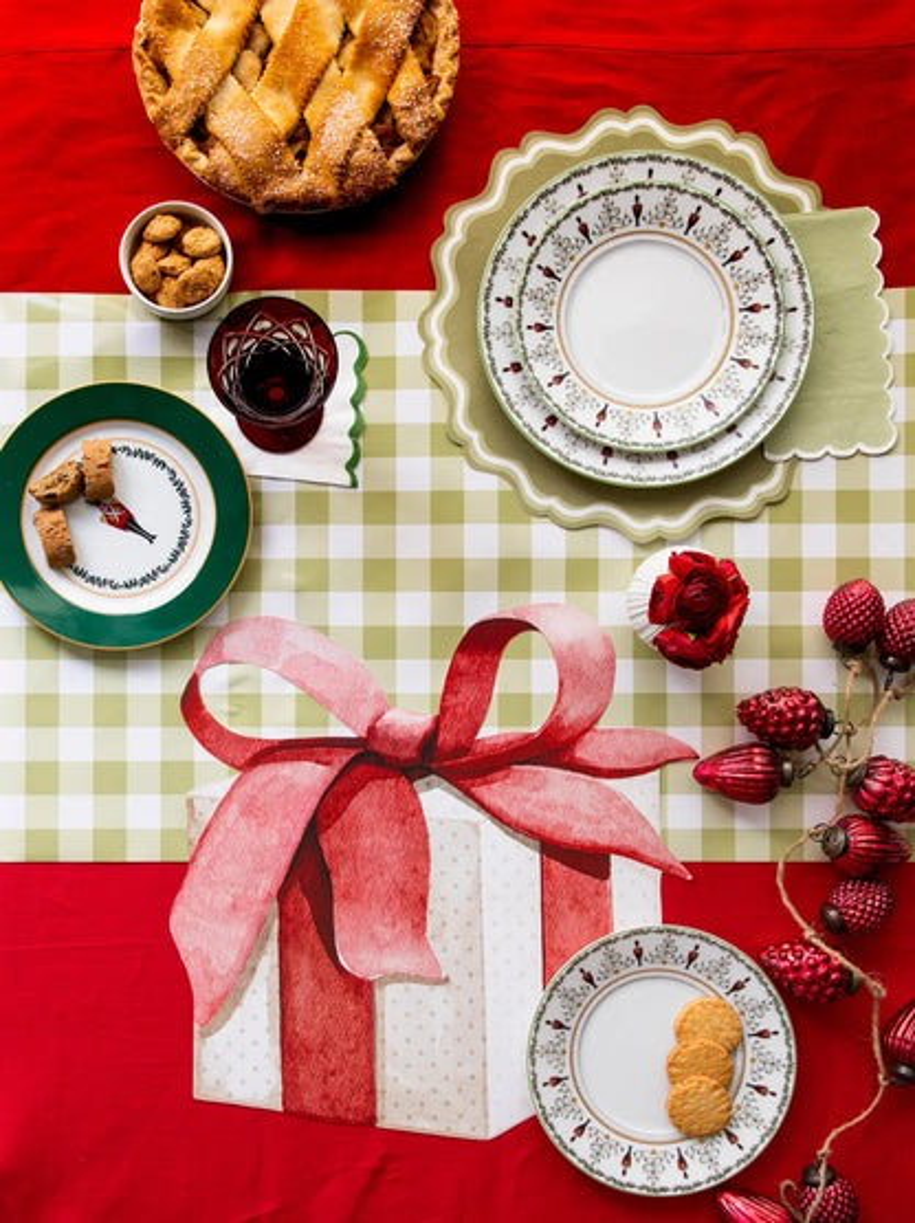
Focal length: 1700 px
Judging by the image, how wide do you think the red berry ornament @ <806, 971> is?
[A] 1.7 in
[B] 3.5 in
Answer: A
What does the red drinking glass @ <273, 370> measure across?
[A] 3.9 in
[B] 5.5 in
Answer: A
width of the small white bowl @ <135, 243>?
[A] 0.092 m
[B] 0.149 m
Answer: A
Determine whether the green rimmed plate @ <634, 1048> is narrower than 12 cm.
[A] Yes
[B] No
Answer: B
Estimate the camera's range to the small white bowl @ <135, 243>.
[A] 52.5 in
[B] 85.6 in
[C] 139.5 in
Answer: A
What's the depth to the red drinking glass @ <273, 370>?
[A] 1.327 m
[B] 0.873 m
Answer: A
